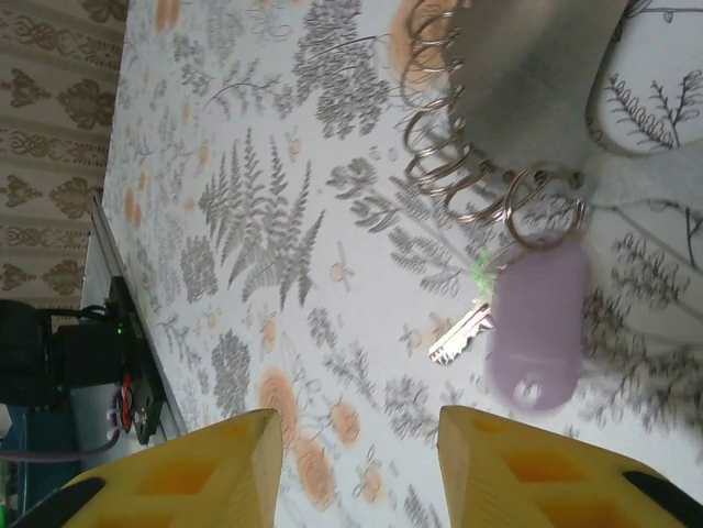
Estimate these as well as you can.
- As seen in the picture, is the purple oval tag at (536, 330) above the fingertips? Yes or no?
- yes
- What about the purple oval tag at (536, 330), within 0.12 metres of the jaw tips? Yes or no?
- yes
